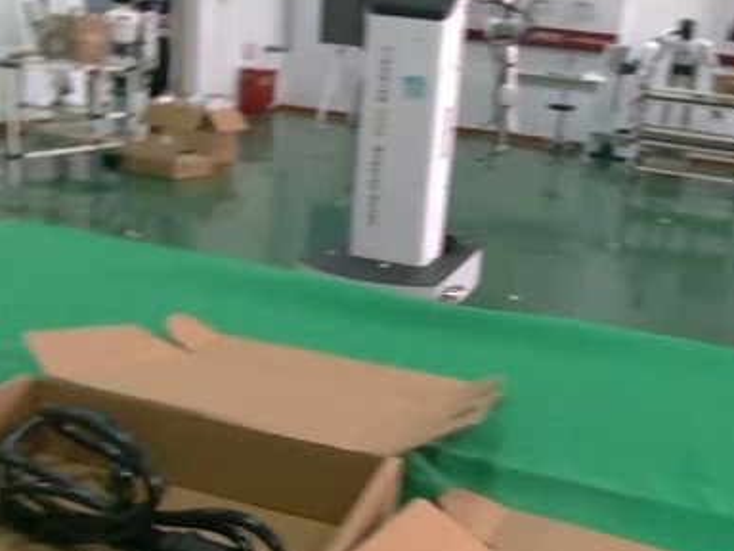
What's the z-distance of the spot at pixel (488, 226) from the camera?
418.9 centimeters
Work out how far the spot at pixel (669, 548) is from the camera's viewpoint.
42.6 centimeters
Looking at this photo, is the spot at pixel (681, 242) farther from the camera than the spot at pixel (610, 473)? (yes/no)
yes
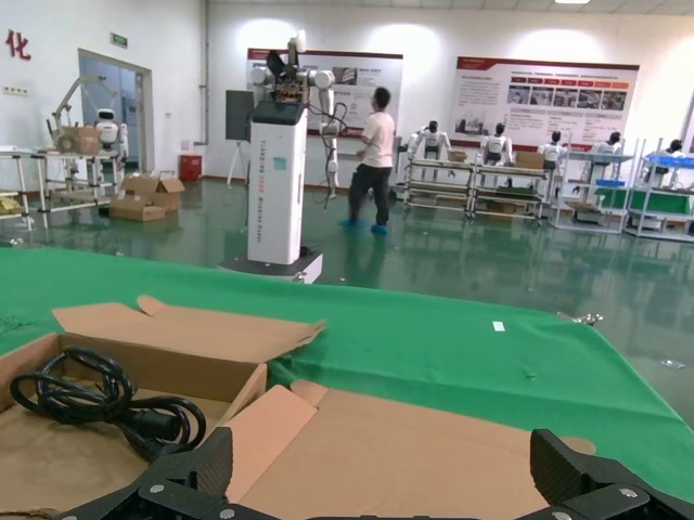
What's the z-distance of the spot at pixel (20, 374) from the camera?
42.1 centimeters
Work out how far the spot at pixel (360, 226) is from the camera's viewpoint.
500.1 centimeters
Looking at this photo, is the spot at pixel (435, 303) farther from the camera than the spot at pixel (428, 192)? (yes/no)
no
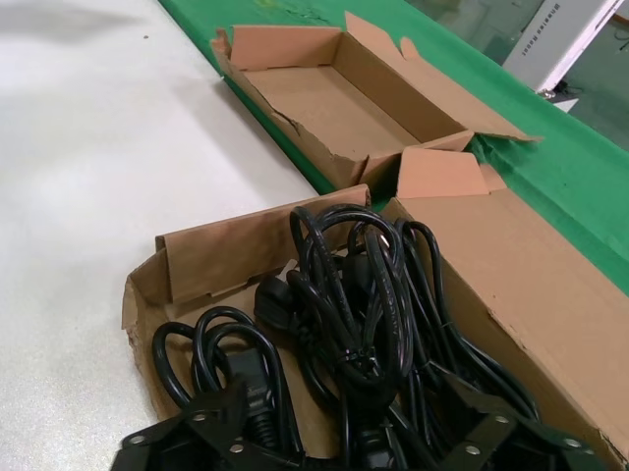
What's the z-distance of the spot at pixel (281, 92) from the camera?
47.0 centimeters
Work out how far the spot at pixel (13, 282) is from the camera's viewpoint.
24.6 centimeters
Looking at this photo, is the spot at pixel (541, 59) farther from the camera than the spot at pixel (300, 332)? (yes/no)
yes
